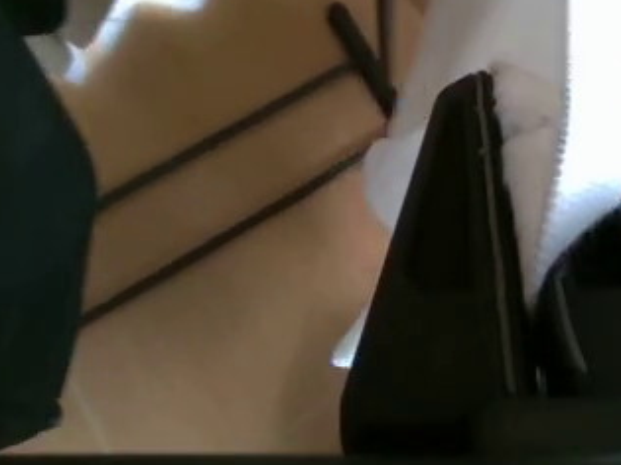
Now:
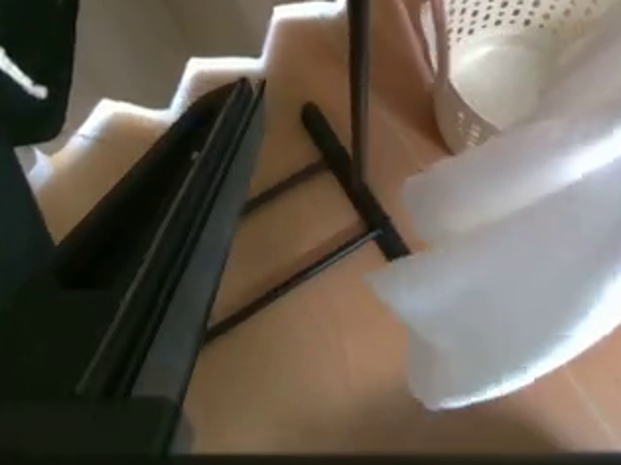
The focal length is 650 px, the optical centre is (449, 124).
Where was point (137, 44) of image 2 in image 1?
out of view
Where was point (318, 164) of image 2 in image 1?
[344, 66]
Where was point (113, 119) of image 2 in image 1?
[137, 9]
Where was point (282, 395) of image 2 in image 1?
[304, 286]
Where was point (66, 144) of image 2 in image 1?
[95, 36]
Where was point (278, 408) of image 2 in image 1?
[301, 299]
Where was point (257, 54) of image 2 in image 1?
out of view
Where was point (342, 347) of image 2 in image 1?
[362, 244]
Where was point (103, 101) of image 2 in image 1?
out of view
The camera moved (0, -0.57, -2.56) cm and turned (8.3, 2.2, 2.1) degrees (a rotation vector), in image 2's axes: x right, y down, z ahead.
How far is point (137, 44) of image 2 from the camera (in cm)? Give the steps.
In image 1: out of view, so can't triangulate
Depth by eye: about 112.5 cm
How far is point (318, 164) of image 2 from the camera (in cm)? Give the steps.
In image 1: (344, 66)
Lens distortion: small
Without the rotation = (344, 66) rotated by (-8.3, -2.2, -2.1) degrees = (318, 165)
Parallax in y = 165 - 164 = 1 px, too small to triangulate
Depth by eye: about 126.0 cm
